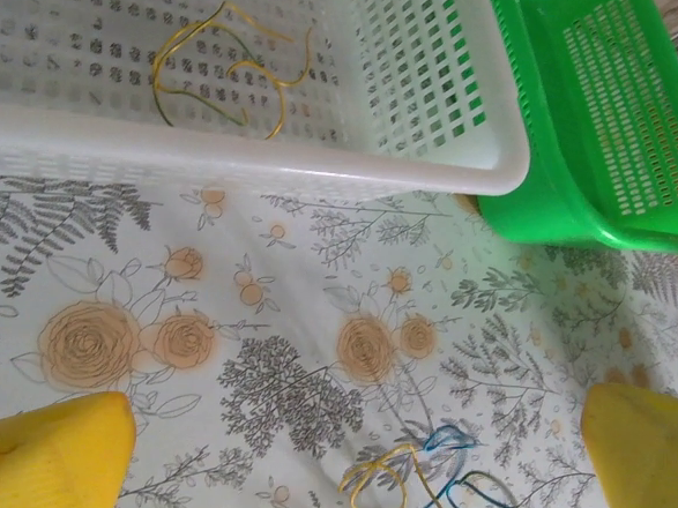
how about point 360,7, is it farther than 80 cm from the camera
no
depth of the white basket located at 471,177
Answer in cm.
20.6
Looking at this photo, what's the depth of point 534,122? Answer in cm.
28.0
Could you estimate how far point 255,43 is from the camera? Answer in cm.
30.0
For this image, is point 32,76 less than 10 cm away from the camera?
no
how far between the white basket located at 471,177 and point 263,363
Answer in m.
0.142
